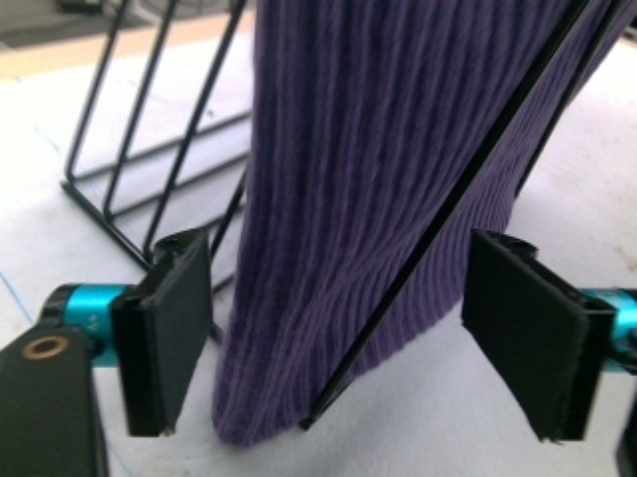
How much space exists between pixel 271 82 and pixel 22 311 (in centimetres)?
14.7

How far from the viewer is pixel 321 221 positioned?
9.1 cm

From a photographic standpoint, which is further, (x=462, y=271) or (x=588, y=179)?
(x=588, y=179)

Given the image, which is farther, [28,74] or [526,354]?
[28,74]

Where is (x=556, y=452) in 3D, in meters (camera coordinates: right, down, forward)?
(0.087, 0.079, 0.162)

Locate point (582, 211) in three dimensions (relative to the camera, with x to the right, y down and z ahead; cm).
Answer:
(16.1, -1.7, 27.1)

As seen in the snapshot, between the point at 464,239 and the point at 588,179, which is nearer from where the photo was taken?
the point at 464,239

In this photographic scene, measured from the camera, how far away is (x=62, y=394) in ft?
0.169

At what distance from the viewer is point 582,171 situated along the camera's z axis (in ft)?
1.000

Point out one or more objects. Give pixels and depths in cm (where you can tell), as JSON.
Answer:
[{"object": "hem", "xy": [251, 424], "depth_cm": 12.8}, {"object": "black wire rack", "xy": [144, 150]}]

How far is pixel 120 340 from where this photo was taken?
0.224ft

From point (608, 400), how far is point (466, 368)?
5.9 cm

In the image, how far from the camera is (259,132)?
0.259ft

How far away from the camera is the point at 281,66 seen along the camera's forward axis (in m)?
0.071

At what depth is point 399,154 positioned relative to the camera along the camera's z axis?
9.2cm

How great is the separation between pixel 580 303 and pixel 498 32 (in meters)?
0.056

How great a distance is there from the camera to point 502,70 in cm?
9.7
